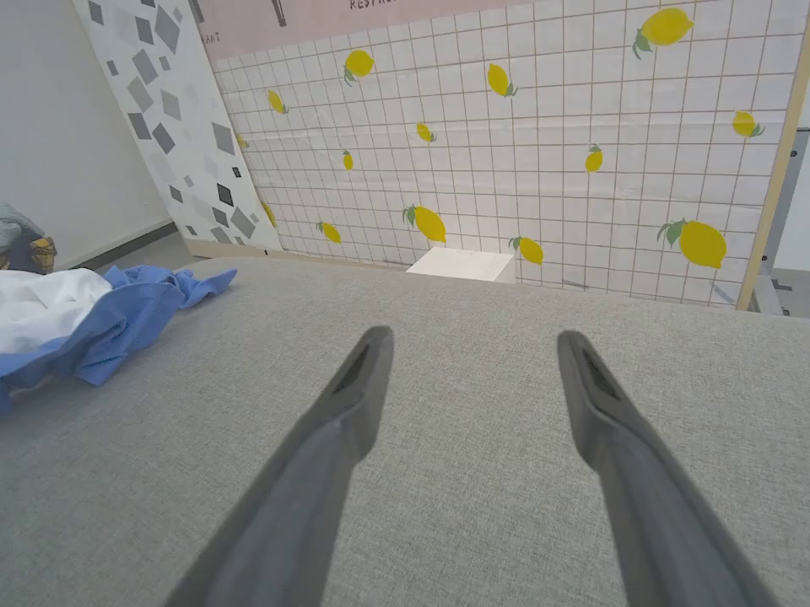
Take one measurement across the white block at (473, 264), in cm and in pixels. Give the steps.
Physical span ≈ 23.0 cm
Opposite edges: (419, 259), (514, 269)
Apparent span = sqrt((514 - 419)^2 + (269 - 259)^2) = 96 px
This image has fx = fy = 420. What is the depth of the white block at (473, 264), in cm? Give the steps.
Distance = focal length * physical span / apparent span = 420 * 23.0 / 96 = 100.6 cm
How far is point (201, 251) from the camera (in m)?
1.59
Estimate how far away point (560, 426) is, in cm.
25.1
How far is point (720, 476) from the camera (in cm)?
21.2
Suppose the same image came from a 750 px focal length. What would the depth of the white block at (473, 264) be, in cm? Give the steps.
Distance = focal length * physical span / apparent span = 750 * 23.0 / 96 = 179.7 cm
